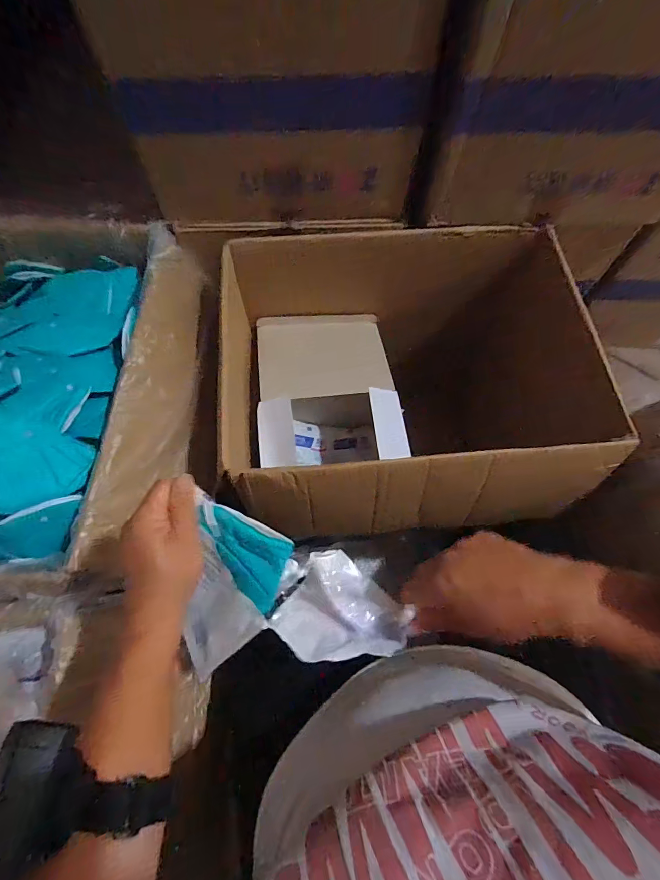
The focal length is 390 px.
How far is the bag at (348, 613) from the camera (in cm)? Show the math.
Edge pixels: (306, 561), (403, 648)
True span ≈ 11.3 cm
Span in pixels = √((403 − 306)² + (648 − 561)²) = 130 px
Depth = focal length × true span ÷ span in pixels = 390 × 11.3 ÷ 130 = 33.9 cm
